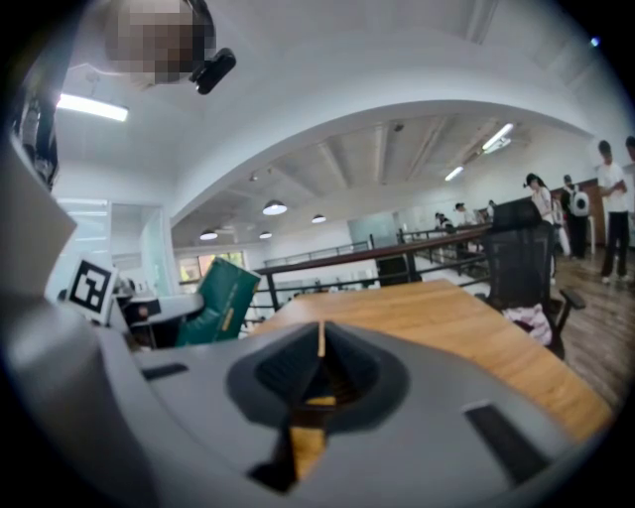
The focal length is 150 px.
- Depth comparison between the surface at [317, 251] and the packet located at [220, 302]: which is farther? Reply in plain English.
- When the surface at [317, 251] and the packet located at [220, 302] are compared by camera distance, the farther is the surface at [317, 251].
- What's the camera's distance to the surface at [194, 242] (metres)? Reply in plain English.
- Seen from the camera, the surface at [194, 242] lies at a depth of 4.63 meters.
- how about the surface at [221, 139], is it farther than 3.5 meters from the camera
(yes/no)
- no
- Seen from the camera, which is farther off, the surface at [339, 178] or the surface at [389, 216]? Reply in plain English.
- In this photo, of the surface at [339, 178] and the surface at [389, 216], the more distant one is the surface at [389, 216].
- How far is the surface at [233, 196] from me, looking through this camera (metres)? Reply in plain English.
- The surface at [233, 196] is at a depth of 4.74 meters.
- dist the packet located at [220, 302] to the surface at [221, 139] (metres)? Reply in plain English.
- The distance of the packet located at [220, 302] from the surface at [221, 139] is about 2.40 meters.
